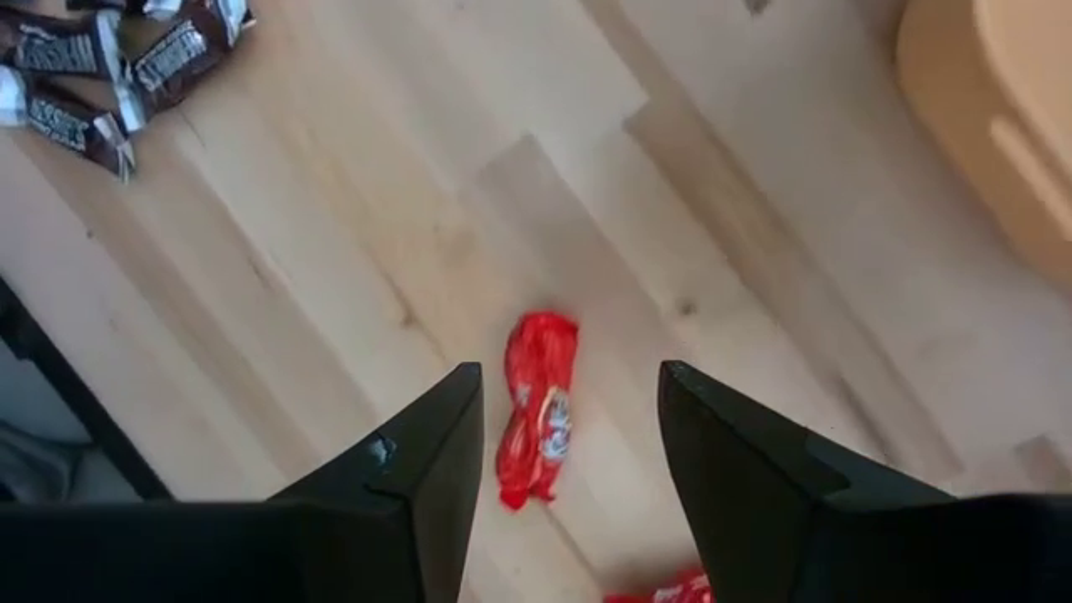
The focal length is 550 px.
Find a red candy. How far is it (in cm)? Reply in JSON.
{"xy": [541, 349], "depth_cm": 21.7}
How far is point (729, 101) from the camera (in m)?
0.196
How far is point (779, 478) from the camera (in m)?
0.065
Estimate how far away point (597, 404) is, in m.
0.231
